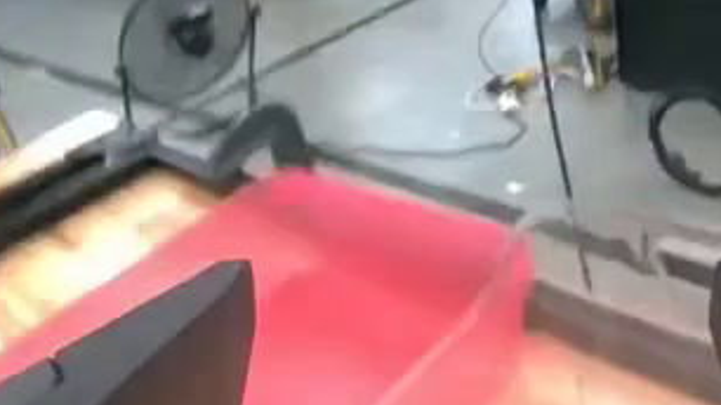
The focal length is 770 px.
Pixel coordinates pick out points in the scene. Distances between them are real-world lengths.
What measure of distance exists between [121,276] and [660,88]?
2245 millimetres

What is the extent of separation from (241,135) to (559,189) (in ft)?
5.215

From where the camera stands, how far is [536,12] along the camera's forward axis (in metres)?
2.933

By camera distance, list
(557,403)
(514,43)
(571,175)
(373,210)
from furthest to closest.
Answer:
(514,43) > (571,175) > (373,210) > (557,403)

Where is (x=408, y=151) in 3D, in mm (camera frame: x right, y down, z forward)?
(158, -163, 2415)

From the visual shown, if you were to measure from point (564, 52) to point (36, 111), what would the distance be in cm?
218.6

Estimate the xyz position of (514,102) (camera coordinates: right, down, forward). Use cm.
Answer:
(52.5, -33.9, 253.4)

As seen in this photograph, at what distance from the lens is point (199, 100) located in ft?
10.119

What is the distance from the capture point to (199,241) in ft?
1.459

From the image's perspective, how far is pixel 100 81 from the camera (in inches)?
133.74

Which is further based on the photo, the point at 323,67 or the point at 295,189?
the point at 323,67

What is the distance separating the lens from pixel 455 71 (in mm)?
2866

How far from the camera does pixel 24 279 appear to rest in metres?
0.560

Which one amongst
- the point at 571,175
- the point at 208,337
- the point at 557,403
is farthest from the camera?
the point at 571,175

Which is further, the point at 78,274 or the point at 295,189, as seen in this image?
the point at 78,274

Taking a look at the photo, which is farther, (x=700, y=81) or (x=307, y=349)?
(x=700, y=81)

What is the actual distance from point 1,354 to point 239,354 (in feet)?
1.051

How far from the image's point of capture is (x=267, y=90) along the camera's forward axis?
3.085m

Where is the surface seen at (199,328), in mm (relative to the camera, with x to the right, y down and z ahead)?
(-18, 14, 87)

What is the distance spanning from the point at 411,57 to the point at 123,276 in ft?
9.011

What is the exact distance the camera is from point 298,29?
11.886 feet

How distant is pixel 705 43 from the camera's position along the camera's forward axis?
2.167m

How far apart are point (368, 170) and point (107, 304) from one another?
196.1 centimetres
